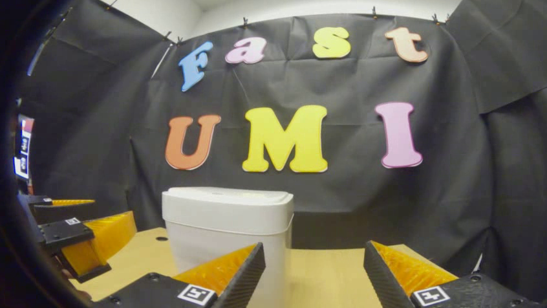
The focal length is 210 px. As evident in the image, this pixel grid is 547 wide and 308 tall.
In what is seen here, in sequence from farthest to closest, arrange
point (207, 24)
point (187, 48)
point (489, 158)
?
point (207, 24), point (187, 48), point (489, 158)

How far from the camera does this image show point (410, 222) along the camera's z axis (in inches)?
24.21

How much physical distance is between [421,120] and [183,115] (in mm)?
1107

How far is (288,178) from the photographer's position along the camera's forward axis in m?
0.781

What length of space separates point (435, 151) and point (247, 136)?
768 mm

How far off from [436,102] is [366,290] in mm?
805

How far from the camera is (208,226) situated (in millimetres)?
251

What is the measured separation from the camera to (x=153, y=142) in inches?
39.28

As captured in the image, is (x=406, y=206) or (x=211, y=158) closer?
(x=406, y=206)

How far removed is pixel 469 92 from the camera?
53.8 cm

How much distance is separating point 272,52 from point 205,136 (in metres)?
0.568

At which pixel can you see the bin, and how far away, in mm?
(228, 239), 246 mm

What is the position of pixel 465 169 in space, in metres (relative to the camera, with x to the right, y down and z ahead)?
(0.720, 0.066, 0.528)

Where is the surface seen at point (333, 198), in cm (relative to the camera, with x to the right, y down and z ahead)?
(21.6, 18.8, 71.0)

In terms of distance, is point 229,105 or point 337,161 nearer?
point 337,161

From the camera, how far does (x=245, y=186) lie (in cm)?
83.1

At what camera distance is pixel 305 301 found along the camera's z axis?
359mm

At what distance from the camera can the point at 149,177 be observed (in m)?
0.960
